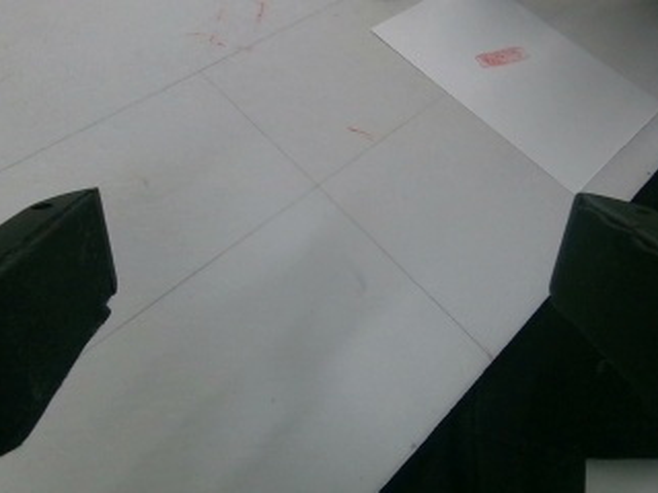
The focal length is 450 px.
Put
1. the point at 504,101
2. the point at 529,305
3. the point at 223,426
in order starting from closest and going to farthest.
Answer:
the point at 223,426 → the point at 529,305 → the point at 504,101

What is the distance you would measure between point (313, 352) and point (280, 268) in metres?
0.038

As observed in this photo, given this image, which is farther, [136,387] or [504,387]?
[504,387]

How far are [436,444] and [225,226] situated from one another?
0.122 meters

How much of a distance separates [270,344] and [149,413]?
1.97 inches

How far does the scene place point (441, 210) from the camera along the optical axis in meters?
0.217

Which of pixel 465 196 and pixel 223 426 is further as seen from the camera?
pixel 465 196

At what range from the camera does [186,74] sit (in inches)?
9.00

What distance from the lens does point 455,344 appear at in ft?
0.616

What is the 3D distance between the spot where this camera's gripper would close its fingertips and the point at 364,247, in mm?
95

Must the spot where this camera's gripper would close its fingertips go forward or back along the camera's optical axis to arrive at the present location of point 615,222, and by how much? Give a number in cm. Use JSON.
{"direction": "back", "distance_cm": 3.1}

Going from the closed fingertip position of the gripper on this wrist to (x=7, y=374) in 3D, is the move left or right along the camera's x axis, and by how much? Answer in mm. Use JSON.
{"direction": "left", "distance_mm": 43}

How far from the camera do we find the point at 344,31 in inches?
10.40

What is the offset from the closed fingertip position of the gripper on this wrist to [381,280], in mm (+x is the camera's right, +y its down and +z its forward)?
(24, 19, 87)

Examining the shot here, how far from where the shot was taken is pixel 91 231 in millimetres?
78

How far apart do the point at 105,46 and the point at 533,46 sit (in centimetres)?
25.3

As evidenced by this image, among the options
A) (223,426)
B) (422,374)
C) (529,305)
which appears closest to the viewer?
(223,426)

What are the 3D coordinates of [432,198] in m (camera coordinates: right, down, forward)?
(0.050, -0.023, 0.220)

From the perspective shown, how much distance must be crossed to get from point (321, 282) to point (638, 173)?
0.624 ft

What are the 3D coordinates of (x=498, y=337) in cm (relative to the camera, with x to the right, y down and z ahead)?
(7.1, 3.9, 19.2)

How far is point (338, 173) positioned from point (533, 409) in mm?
137

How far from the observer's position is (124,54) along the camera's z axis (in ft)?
0.747

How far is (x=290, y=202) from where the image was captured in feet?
0.671

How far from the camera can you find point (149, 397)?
6.17 inches

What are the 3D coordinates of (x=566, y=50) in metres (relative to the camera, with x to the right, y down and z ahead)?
(0.149, -0.124, 0.290)

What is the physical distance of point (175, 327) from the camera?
170 mm

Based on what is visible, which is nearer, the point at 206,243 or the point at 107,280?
the point at 107,280
